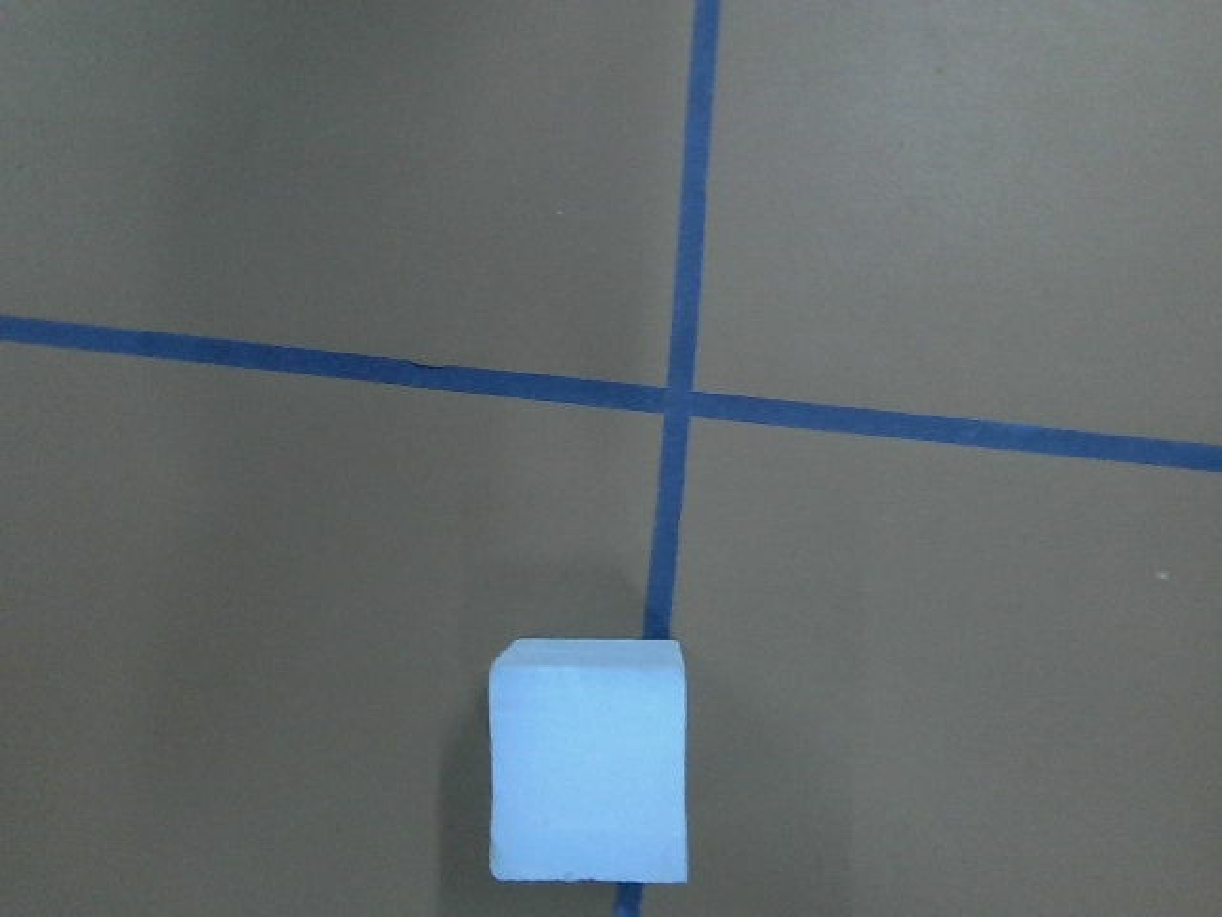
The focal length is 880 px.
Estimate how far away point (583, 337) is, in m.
0.328
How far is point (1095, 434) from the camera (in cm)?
32.2
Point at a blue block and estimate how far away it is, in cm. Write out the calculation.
Pixel: (587, 715)
Edges: (493, 761), (684, 761)
Span in pixels = 684 - 493 = 191 px
Actual span ≈ 5.6 cm
Distance from the camera = focal length · actual span / span in pixels = 880 · 5.6 / 191 = 25.8 cm
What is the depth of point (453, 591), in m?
0.323
